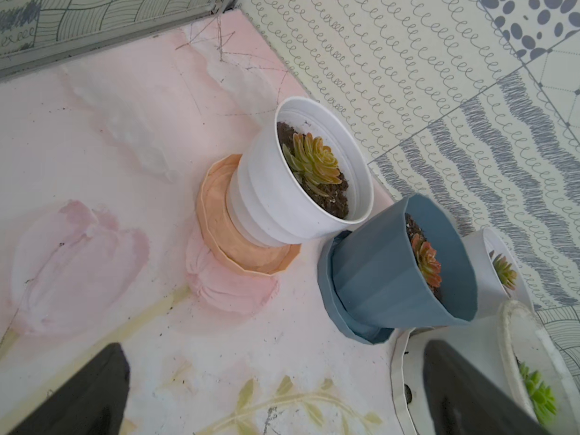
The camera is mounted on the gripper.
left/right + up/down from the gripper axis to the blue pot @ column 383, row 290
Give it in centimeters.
11.2 cm right and 15.7 cm down

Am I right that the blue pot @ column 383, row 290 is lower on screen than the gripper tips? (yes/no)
no

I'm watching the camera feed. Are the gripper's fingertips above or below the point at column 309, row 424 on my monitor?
above

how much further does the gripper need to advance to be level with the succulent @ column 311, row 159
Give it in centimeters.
21.5 cm

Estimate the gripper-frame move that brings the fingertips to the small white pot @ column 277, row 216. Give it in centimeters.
0.1 cm right, 6.5 cm down and 17.4 cm forward

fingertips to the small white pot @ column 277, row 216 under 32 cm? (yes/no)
yes

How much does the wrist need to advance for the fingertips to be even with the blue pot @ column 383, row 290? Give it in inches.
7.2 in

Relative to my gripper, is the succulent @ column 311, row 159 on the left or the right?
right

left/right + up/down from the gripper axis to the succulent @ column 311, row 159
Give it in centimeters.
3.4 cm right and 3.1 cm down

